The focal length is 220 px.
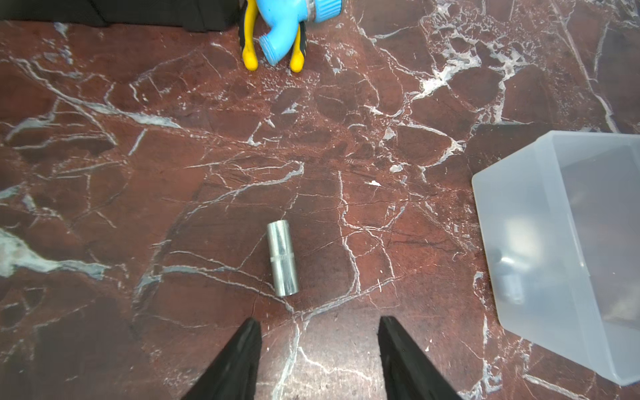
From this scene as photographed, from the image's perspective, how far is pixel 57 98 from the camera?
0.520ft

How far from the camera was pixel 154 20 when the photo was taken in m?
0.175

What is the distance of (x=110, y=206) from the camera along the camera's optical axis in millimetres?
152

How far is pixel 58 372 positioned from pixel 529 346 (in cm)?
34.5

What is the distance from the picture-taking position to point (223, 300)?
0.155 meters

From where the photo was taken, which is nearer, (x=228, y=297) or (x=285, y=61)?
(x=228, y=297)

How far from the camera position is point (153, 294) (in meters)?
0.147

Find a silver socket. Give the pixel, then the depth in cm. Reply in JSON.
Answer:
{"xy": [283, 263], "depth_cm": 15.3}

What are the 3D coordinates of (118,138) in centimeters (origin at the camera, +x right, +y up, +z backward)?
(-14.5, 4.1, -16.2)

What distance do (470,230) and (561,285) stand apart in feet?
0.229

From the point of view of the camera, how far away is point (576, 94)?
0.923 feet

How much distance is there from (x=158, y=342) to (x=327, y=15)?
25.8cm

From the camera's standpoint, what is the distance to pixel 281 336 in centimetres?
15.8

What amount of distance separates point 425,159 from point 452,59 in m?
0.123

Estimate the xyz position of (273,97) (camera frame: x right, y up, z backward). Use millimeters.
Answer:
(-39, 82, -193)

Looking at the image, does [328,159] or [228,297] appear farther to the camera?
[328,159]

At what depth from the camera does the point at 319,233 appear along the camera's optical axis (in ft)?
0.584
